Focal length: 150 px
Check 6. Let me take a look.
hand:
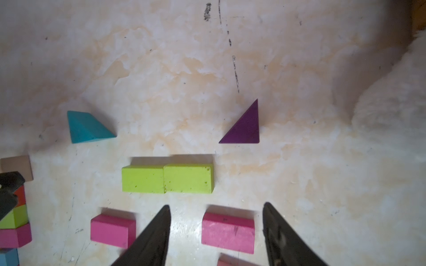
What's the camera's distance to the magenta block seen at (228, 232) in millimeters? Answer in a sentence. It's 167mm away.
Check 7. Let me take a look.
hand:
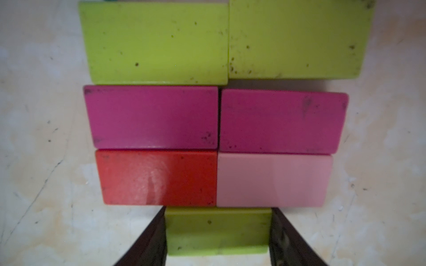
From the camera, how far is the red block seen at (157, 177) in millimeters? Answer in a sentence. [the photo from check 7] I'd say 77mm.
